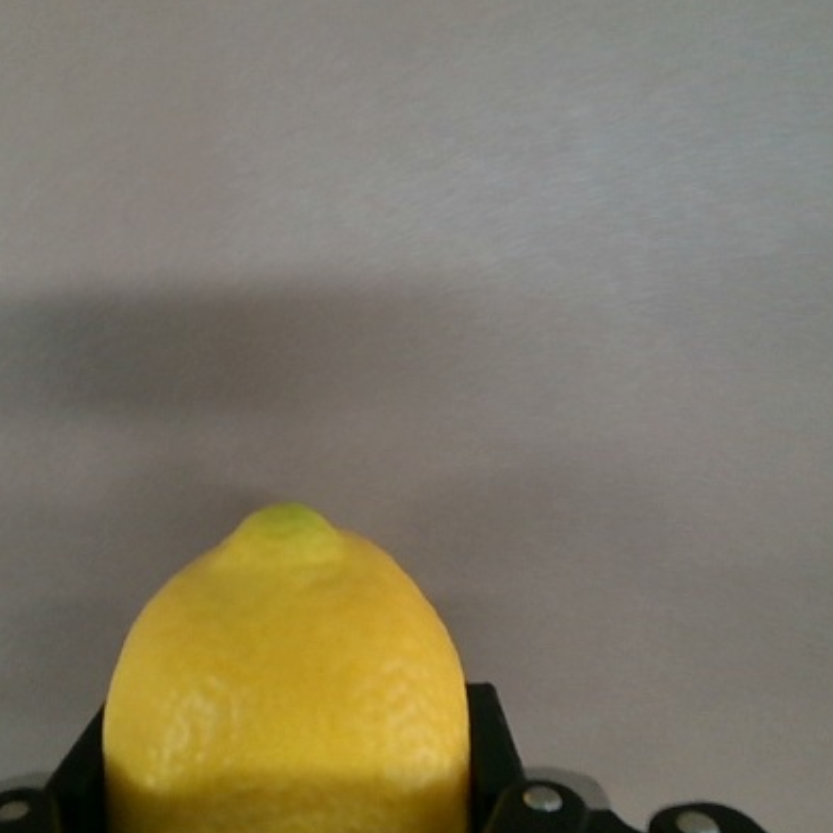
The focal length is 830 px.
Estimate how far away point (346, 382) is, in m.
0.196
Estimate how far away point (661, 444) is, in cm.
19.7
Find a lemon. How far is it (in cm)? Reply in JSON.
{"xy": [288, 725], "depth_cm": 11.7}
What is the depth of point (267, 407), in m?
0.198
